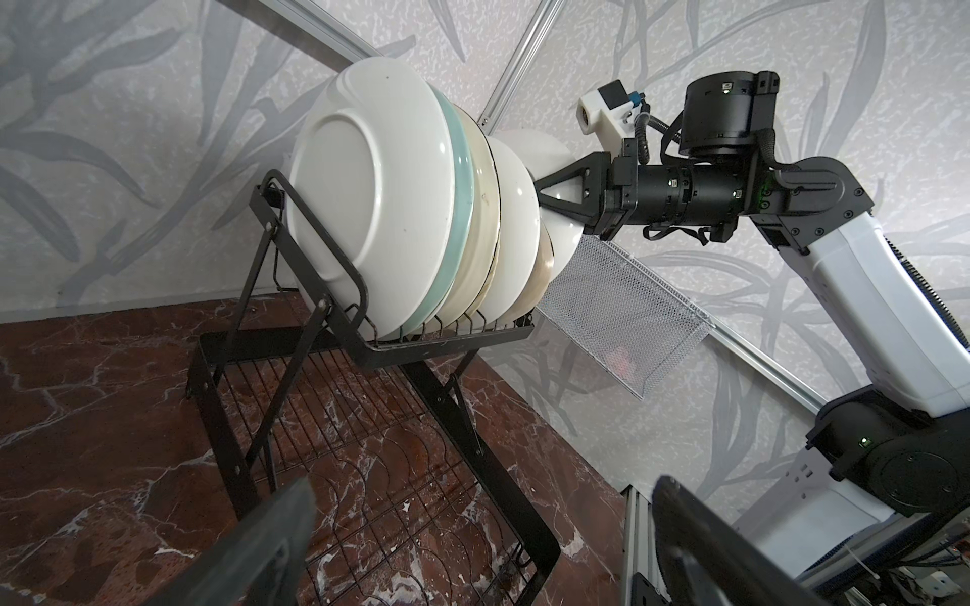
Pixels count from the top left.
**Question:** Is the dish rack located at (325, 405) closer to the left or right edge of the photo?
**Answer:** left

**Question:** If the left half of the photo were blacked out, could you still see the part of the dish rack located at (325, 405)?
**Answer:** no

